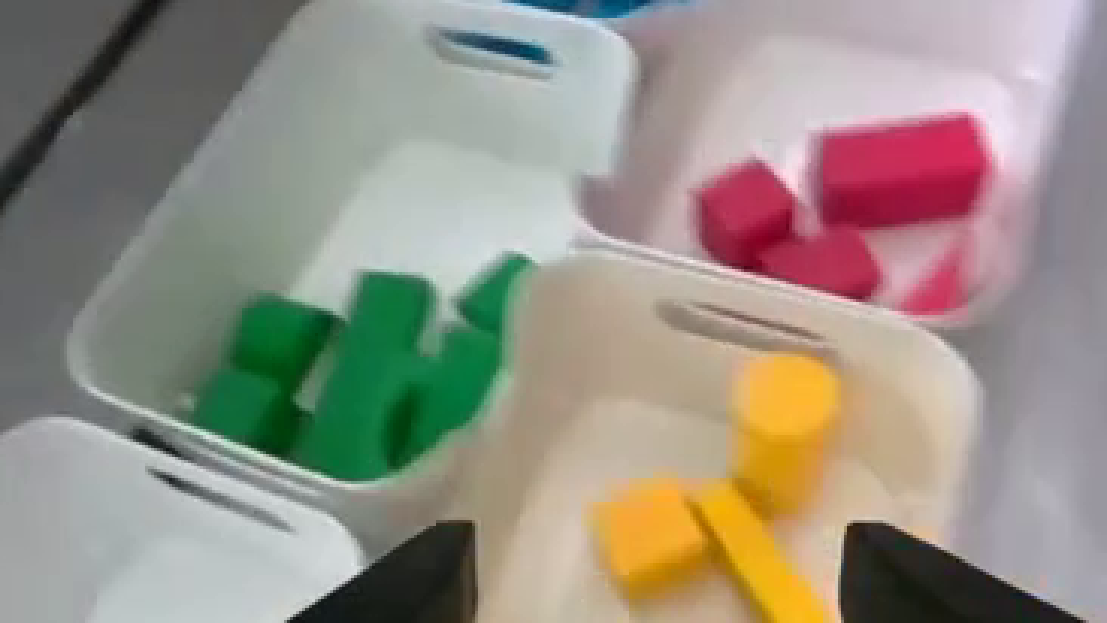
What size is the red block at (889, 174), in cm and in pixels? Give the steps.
Physical size ≈ 6.1 cm
Opposite edges: (818, 184), (986, 162)
Apparent size = √((986 − 818)² + (184 − 162)²) = 169 px
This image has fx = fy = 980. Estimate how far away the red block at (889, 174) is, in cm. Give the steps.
Distance from the camera = focal length × physical size ÷ apparent size = 980 × 6.1 ÷ 169 = 35.4 cm
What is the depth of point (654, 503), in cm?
31.5
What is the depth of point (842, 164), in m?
0.370
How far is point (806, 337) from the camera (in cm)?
30.1
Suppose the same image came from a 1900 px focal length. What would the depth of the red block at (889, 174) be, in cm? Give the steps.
Distance from the camera = focal length × physical size ÷ apparent size = 1900 × 6.1 ÷ 169 = 68.6 cm
